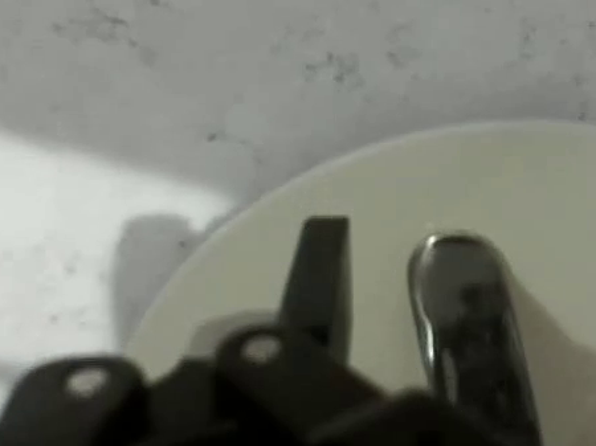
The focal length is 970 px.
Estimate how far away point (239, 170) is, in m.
0.218
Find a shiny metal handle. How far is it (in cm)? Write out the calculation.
Position in the image: (461, 289)
Edges: (422, 362), (519, 340)
Size in the image = sqrt((519 - 422)**2 + (362 - 340)**2) = 99 px
Physical size ~ 2.1 cm
Distance from the camera = focal length * physical size / size in the image = 970 * 2.1 / 99 = 20.6 cm
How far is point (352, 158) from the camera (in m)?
0.210
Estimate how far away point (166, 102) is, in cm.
21.2
